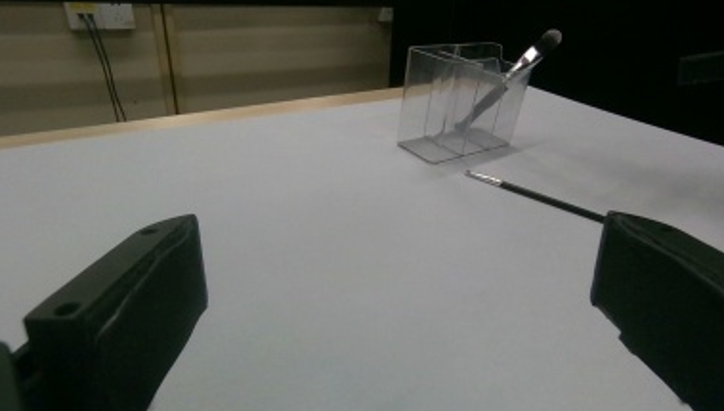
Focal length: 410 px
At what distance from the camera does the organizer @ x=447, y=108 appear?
around 375 mm
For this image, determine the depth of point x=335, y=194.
around 338 mm
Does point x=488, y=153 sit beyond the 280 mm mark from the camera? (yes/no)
yes
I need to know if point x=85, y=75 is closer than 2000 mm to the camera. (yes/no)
yes
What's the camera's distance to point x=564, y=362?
around 213 mm
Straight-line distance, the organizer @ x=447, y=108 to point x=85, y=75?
around 1310 mm
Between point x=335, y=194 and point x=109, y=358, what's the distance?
around 281 mm
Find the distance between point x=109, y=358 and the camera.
around 60 mm
